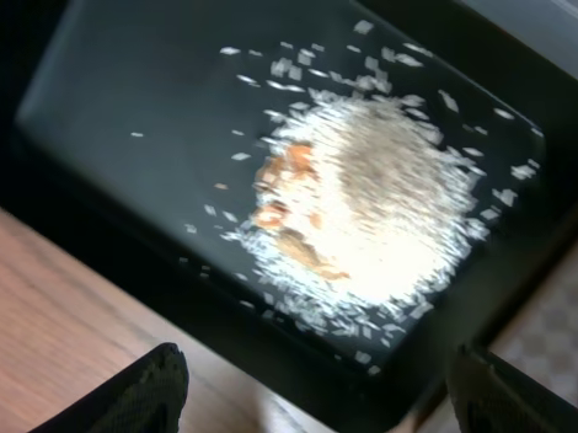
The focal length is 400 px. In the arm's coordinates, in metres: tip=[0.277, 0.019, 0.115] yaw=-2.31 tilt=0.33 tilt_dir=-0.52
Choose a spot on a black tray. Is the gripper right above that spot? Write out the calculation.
Black tray: at (19, 129)
Where the gripper would land: (327, 255)
Error right in the picture ≈ -0.176 m
Error up in the picture ≈ 0.065 m
Picture right, in the arm's axes = (cos(yaw), sin(yaw)) = (cos(-2.31), sin(-2.31)) = (-0.674, -0.739)
Picture up, in the arm's axes = (-sin(yaw), cos(yaw)) = (0.739, -0.674)
Move = error right × picture right + error up × picture up = -0.176 × (-0.674, -0.739) + 0.065 × (0.739, -0.674) = (0.167, 0.086) m
Target = tip + move = (0.277, 0.019) + (0.167, 0.086) = (0.444, 0.105) m
Distance to move = √(0.167² + 0.086²) = 0.188 m
Lined up (within 0.02 m)? 0.188 ≥ 0.02, so no
